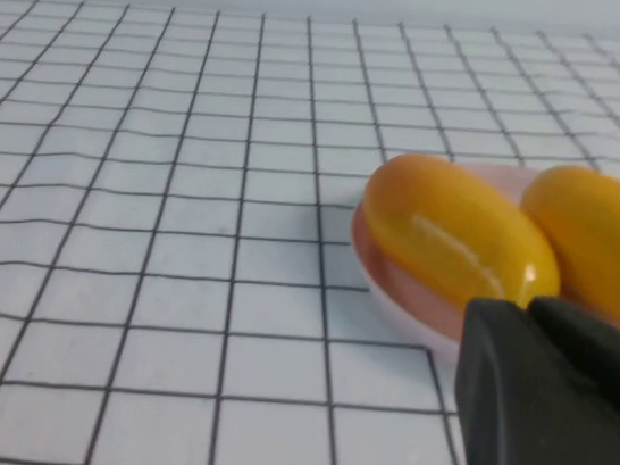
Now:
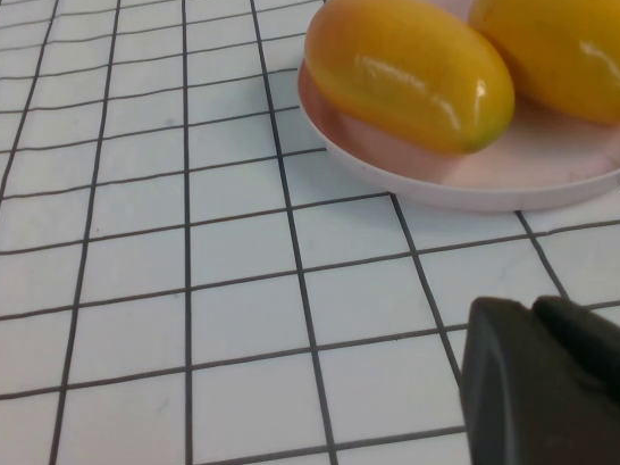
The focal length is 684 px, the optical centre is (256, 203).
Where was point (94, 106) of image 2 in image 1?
[154, 198]
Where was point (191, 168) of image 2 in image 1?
[237, 279]
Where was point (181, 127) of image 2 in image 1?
[232, 237]
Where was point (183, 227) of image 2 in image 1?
[221, 335]
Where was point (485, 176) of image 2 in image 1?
hidden
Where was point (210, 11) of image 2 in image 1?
[274, 135]
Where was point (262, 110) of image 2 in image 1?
[312, 239]
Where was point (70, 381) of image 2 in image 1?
[94, 461]
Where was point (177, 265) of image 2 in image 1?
[211, 371]
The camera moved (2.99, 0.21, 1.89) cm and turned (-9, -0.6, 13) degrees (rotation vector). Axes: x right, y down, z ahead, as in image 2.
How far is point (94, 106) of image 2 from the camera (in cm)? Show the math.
Match in image 1: (154, 198)
Lens distortion: small
Without the rotation = (154, 198) rotated by (9, 0.6, -13) degrees = (149, 113)
Parallax in x = 149 − 94 = 55 px
Pixels from centre = 149 − 256 = -107 px
Depth = (focal length × move right − pixels from centre × move ahead) ÷ parallax = (684 × 2.99 − (-107) × 1.89) ÷ 55 = (2045.16 − (-202.23)) ÷ 55 = 2247.39 ÷ 55 = 40.9 cm
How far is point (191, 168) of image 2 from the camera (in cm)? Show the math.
Match in image 1: (237, 279)
Lens distortion: small
Without the rotation = (237, 279) rotated by (9, 0.6, -13) degrees = (250, 174)
Parallax in x = 250 − 191 = 59 px
Pixels from centre = 250 − 256 = -6 px
Depth = (focal length × move right − pixels from centre × move ahead) ÷ parallax = (684 × 2.99 − (-6) × 1.89) ÷ 59 = (2045.16 − (-11.34)) ÷ 59 = 2056.5 ÷ 59 = 34.9 cm
